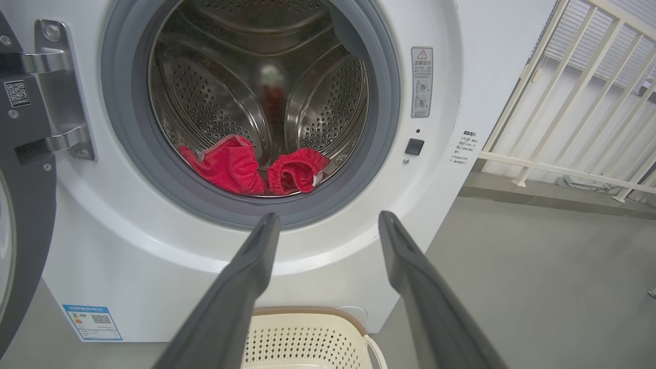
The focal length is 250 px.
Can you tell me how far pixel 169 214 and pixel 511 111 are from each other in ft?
5.094

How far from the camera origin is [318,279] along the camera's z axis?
43.2 centimetres

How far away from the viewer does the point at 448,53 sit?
268 mm

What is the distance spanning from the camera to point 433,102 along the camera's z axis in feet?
0.982

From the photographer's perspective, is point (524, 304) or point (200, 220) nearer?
point (200, 220)

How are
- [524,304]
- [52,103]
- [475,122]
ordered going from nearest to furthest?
[52,103] < [475,122] < [524,304]

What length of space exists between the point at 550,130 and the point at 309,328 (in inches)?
63.03

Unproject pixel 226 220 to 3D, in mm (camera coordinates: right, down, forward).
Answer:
(-146, 34, 359)

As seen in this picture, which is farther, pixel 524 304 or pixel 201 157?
pixel 524 304

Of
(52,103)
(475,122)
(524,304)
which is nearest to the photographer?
(52,103)

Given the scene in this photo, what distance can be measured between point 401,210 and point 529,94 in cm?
135.1

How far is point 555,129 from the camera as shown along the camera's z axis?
1.307 meters

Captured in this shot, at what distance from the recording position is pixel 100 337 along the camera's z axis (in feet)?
1.347

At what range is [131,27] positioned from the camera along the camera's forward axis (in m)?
0.222

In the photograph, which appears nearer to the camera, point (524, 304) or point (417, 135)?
point (417, 135)

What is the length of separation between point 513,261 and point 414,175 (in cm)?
96.7

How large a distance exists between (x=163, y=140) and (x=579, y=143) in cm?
197.6

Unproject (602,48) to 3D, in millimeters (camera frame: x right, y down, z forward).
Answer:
(1269, -688, 1080)

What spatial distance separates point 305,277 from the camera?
0.428 metres

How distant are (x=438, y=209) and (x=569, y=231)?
1.522 m

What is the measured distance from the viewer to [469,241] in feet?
3.420

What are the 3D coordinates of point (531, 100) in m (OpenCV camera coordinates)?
(1.033, -0.494, 1.246)

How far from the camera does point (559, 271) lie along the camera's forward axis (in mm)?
1029
